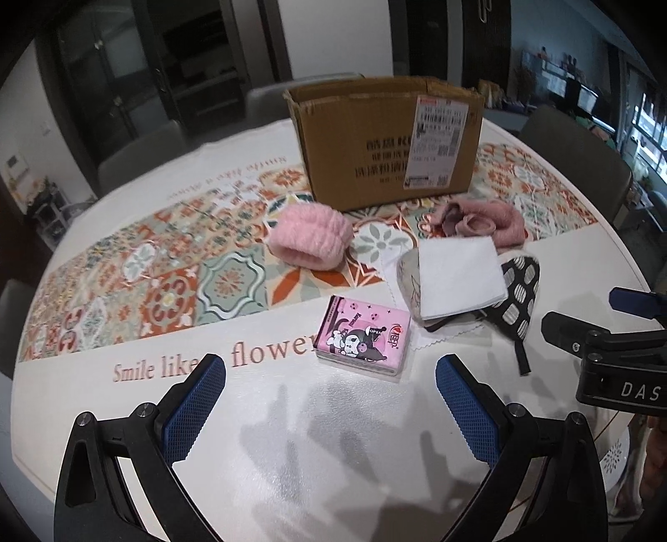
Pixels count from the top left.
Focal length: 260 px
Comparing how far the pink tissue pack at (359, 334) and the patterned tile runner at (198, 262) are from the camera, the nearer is the pink tissue pack.
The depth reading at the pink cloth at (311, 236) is 23.5 centimetres.
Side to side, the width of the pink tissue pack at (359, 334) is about 7.1 centimetres.
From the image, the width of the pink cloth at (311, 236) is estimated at 7.3 centimetres.
